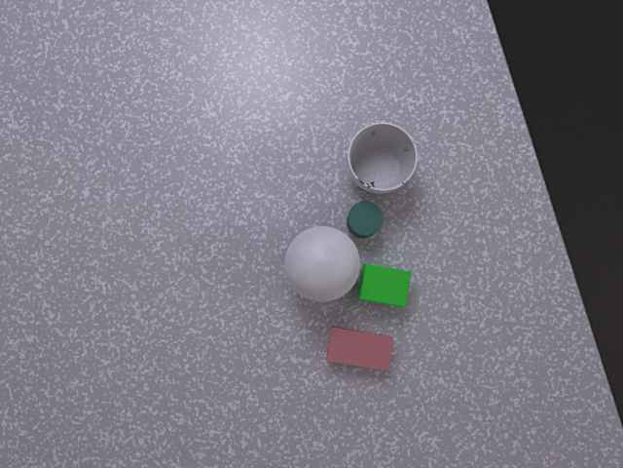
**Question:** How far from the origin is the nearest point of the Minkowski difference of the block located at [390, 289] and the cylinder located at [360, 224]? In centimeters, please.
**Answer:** 2.5 cm

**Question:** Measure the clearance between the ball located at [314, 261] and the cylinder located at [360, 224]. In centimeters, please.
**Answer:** 0.8 cm

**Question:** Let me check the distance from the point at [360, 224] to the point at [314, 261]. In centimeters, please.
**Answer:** 6.7 cm

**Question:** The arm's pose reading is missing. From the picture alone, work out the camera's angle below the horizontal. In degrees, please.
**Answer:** 84°

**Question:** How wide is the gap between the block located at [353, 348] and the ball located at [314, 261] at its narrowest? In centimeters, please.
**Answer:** 2.6 cm

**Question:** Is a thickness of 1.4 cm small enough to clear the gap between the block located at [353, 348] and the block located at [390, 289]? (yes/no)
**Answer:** yes

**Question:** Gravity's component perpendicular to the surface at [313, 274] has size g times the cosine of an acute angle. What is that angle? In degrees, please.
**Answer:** 23°

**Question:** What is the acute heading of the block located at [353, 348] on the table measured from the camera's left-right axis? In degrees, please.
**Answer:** 9°

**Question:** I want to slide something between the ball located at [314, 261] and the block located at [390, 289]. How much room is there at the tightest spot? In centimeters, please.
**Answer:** 0.6 cm

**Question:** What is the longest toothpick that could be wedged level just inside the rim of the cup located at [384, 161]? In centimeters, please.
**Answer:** 5.8 cm

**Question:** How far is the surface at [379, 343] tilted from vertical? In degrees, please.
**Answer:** 90°

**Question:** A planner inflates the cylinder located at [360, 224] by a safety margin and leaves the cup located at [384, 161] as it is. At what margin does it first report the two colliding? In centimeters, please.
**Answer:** 0.9 cm

